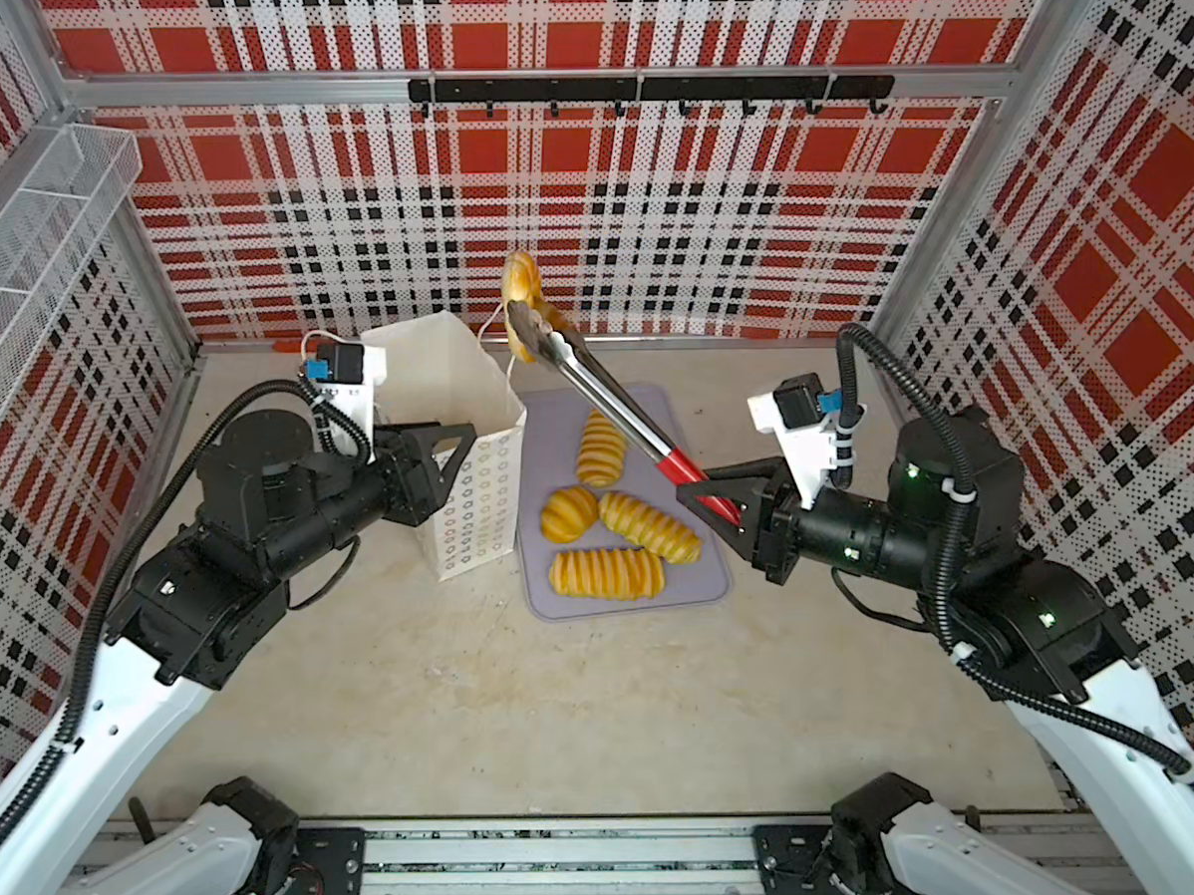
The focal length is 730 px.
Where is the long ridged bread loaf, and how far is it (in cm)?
(649, 528), 95.3 cm
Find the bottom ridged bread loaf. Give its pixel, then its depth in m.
(581, 574), 0.919 m
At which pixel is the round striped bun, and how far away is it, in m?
(568, 511), 0.978 m
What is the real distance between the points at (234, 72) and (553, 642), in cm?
81.2
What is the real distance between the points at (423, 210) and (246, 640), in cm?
77.3
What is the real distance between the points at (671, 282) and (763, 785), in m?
0.750
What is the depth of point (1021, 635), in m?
0.426
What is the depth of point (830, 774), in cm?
82.0
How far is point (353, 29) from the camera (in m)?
0.876
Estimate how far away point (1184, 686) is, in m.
0.720
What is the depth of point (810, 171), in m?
1.038
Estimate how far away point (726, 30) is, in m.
0.878
